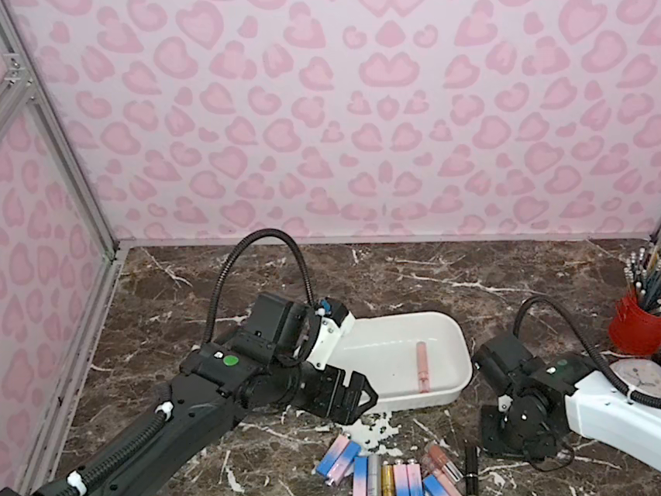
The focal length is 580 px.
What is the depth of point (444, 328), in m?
1.028
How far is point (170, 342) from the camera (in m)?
1.083
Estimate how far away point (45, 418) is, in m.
1.036
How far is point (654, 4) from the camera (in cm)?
90.7
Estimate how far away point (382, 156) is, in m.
1.121
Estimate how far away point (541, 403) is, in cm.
62.8
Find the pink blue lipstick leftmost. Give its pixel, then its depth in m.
(342, 451), 0.920 m
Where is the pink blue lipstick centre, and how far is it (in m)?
(408, 482), 0.886 m
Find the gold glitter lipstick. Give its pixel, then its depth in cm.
(387, 467), 90.9 cm
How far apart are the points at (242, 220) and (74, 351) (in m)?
0.421
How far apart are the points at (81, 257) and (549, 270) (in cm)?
96.2
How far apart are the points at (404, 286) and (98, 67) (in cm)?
67.2
